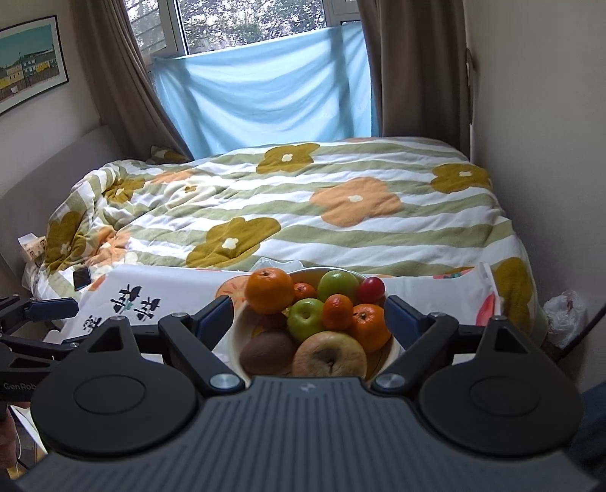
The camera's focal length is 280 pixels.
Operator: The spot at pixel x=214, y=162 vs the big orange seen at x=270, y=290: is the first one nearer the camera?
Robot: no
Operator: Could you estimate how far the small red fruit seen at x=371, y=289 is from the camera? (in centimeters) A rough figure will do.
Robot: 31
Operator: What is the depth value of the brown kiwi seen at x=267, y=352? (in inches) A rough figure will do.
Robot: 11
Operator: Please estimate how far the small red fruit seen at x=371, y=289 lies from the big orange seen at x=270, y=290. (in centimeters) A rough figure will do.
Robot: 12
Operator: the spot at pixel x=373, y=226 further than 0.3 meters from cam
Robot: yes
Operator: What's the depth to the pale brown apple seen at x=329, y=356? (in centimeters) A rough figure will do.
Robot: 24
